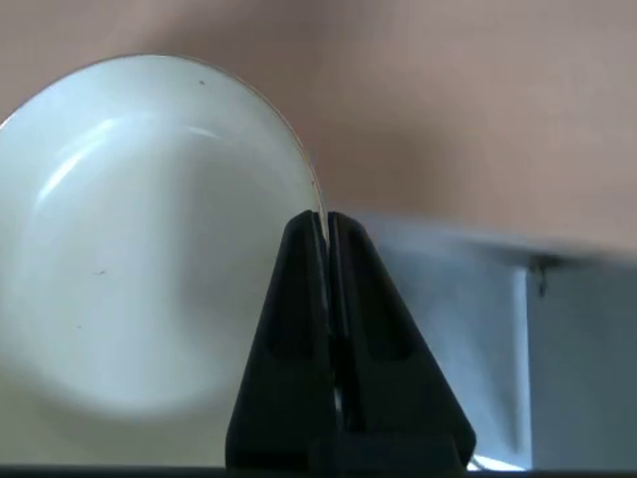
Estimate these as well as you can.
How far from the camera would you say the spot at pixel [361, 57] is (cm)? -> Estimated at 23.7 cm.
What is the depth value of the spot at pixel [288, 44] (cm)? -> Somewhere near 24.7 cm.
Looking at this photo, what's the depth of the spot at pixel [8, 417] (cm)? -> It's about 14.3 cm away.
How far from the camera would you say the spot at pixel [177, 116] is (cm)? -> Estimated at 15.9 cm.
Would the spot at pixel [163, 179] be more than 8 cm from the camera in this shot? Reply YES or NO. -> YES
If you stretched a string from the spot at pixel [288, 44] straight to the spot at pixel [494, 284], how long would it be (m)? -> Approximately 0.790 m.
